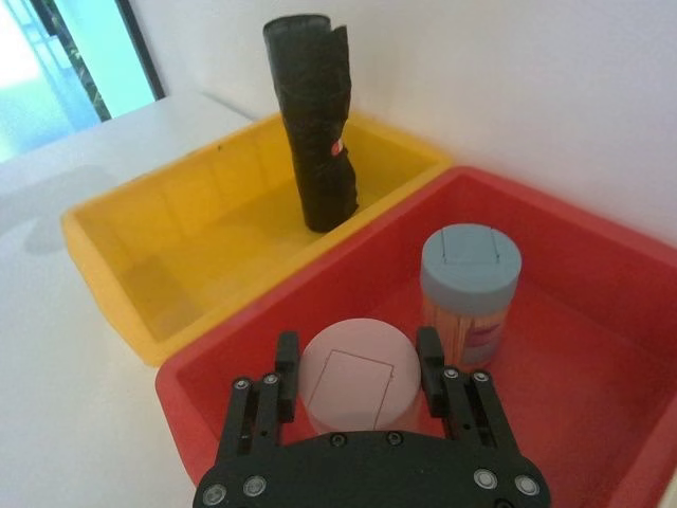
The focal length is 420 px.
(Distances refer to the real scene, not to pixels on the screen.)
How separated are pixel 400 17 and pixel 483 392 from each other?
0.876ft

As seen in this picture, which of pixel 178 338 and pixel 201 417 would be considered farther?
pixel 178 338

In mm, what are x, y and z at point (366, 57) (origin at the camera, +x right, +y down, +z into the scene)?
(22, -163, 343)

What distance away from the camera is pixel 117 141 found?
52.9 cm

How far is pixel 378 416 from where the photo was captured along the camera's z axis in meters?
0.156

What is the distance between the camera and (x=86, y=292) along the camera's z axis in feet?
1.129

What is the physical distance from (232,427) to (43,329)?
0.906 ft

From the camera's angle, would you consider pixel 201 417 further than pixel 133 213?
No

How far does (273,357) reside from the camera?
0.783 ft

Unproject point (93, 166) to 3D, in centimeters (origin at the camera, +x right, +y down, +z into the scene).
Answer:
(-29.4, -10.4, 49.1)

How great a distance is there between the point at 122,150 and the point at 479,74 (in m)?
0.432

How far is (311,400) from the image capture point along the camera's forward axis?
0.163m

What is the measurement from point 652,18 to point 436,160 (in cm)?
14.2

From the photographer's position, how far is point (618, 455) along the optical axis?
0.689ft

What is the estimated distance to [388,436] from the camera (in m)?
0.112

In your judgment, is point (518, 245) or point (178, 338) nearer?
point (178, 338)

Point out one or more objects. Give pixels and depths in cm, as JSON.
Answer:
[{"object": "red bin", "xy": [592, 287], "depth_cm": 25.4}, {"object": "garbage bag", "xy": [318, 127], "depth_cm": 28.6}, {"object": "pink-lidded jar", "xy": [354, 375], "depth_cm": 16.7}, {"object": "grey-blue-lidded jar", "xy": [471, 279], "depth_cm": 20.0}]

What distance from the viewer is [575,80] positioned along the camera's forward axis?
23.2 centimetres
